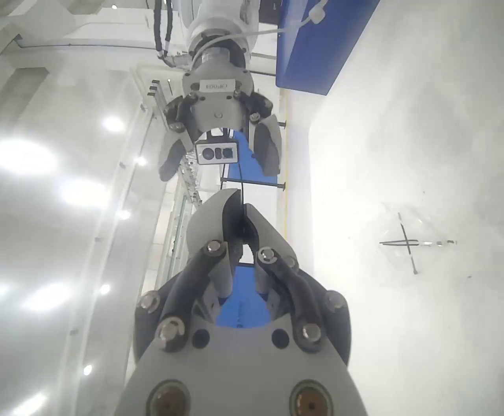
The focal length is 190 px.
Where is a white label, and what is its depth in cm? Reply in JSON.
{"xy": [207, 86], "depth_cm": 18.7}
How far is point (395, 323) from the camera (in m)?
0.27
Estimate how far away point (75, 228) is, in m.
3.72
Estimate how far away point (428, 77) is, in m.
0.25
